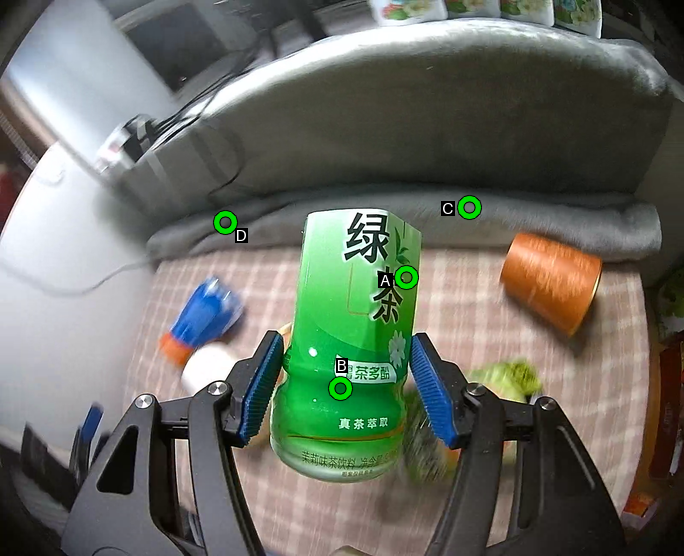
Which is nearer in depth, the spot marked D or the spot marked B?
the spot marked B
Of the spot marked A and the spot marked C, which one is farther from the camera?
the spot marked C
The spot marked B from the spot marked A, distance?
5.1 centimeters
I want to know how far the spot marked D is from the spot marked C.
31.5 centimeters
